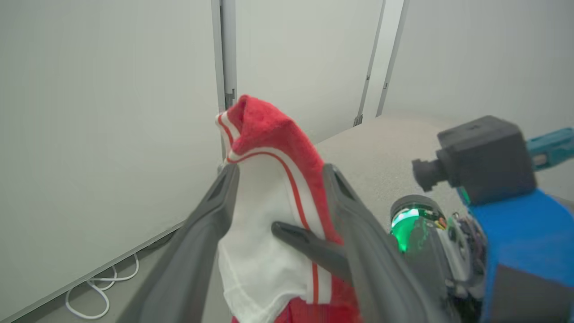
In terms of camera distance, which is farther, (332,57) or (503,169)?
(332,57)

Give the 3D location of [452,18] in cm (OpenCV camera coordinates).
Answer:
(86.0, -71.8, 109.9)

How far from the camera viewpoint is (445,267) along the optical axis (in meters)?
0.123

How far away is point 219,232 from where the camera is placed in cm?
8.1

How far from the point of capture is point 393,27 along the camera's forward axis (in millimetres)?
1294

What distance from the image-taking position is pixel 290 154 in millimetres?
132

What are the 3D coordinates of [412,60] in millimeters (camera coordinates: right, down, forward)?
(747, -569, 1293)

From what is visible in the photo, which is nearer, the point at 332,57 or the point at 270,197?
the point at 270,197

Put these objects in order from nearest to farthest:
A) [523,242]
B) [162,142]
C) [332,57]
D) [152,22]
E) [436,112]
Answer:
[523,242]
[152,22]
[162,142]
[332,57]
[436,112]

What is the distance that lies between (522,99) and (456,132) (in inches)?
56.62

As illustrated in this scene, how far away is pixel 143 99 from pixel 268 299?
57.4cm

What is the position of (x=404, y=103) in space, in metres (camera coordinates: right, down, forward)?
(0.753, -0.336, 1.400)

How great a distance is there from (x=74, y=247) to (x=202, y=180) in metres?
0.372

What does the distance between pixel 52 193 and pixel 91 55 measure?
312 millimetres

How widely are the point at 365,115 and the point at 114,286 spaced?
163.4cm

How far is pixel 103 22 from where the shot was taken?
42.8cm

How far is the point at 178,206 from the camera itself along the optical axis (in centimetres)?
72.4

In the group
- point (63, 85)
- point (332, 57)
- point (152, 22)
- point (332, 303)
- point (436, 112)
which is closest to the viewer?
point (332, 303)

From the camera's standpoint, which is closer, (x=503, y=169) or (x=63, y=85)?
(x=503, y=169)

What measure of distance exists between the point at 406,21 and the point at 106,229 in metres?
1.678

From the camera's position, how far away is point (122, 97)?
50.2 cm

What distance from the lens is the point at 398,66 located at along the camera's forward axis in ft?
4.455

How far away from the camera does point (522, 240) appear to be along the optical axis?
0.071m
